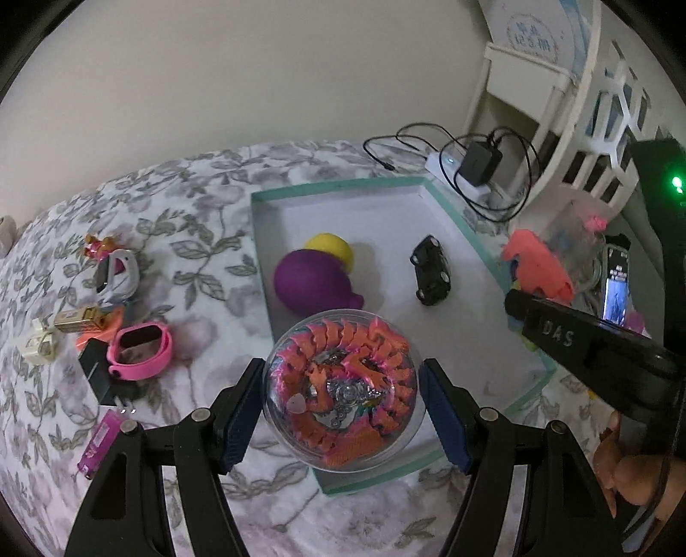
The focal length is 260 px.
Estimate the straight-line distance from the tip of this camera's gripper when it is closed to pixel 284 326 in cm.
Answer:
9.4

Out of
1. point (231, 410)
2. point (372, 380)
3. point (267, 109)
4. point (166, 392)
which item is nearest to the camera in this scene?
point (231, 410)

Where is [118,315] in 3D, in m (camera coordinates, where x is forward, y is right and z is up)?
(0.176, -0.203, -0.019)

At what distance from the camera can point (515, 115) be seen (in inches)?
16.81

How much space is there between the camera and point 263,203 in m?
0.275

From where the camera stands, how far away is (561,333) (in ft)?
0.224

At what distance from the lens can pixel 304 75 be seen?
0.336 metres

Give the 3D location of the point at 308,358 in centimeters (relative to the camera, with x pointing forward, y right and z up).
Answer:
(9.9, -1.3, -2.5)

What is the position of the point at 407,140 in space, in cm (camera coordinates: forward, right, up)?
(44.6, 13.0, 30.4)

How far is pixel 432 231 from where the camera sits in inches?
11.67

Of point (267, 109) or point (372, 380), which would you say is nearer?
point (372, 380)

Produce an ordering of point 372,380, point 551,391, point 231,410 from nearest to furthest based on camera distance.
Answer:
1. point 231,410
2. point 372,380
3. point 551,391

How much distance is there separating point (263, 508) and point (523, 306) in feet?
0.729

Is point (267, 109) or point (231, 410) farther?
point (267, 109)

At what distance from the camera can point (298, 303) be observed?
0.187 metres

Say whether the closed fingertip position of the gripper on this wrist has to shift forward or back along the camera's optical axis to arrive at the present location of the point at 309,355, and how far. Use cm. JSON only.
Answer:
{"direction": "back", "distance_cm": 3.1}

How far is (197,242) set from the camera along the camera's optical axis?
256mm

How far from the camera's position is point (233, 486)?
0.139 meters

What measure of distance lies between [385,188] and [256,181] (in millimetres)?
173

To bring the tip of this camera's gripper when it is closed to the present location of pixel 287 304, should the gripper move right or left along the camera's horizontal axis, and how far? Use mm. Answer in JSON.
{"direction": "left", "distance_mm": 41}

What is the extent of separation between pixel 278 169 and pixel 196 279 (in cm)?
19.7

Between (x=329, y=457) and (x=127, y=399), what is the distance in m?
0.191

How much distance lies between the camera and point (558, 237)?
0.301 m

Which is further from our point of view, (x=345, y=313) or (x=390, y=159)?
(x=390, y=159)

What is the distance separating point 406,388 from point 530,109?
0.477m

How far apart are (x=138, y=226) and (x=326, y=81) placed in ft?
1.265

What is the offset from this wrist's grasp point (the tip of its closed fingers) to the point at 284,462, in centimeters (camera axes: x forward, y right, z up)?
(2.4, -4.0, -8.2)
